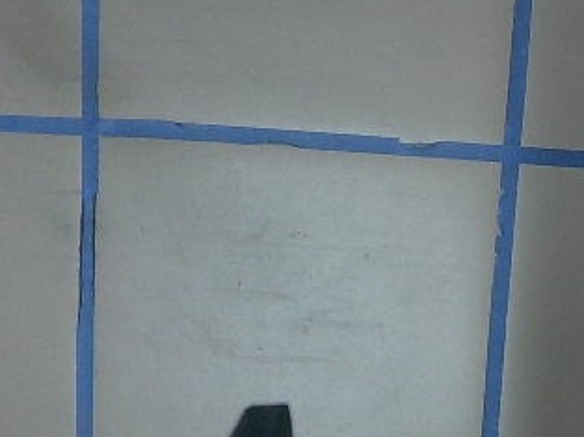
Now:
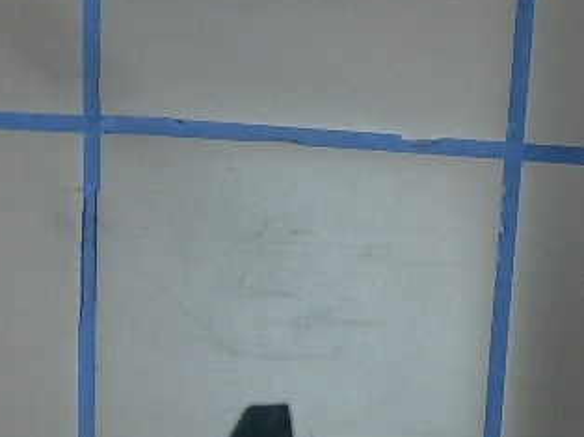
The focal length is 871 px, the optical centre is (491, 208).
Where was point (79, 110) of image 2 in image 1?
[77, 113]
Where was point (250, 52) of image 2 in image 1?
[248, 56]
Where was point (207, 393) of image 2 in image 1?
[205, 395]
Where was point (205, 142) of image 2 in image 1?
[204, 145]
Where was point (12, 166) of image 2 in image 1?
[11, 169]
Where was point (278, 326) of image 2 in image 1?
[276, 328]
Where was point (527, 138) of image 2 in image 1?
[524, 141]
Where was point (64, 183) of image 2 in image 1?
[63, 185]
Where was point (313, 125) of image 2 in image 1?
[311, 128]
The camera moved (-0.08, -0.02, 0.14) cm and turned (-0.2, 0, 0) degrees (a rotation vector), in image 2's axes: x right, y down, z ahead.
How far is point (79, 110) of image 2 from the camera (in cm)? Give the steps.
In image 1: (77, 113)
Lens distortion: small
Corrected for the turn = (77, 113) rotated by (0.2, 0, 0) degrees = (77, 110)
Parallax in x = 77 − 79 = -2 px, too small to triangulate
Estimated depth ≈ 48.9 cm
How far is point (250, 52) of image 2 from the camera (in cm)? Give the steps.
In image 1: (248, 56)
Lens distortion: small
Corrected for the turn = (248, 56) rotated by (0.2, 0, 0) degrees = (248, 53)
Parallax in x = 248 − 250 = -2 px, too small to triangulate
Estimated depth ≈ 48.3 cm
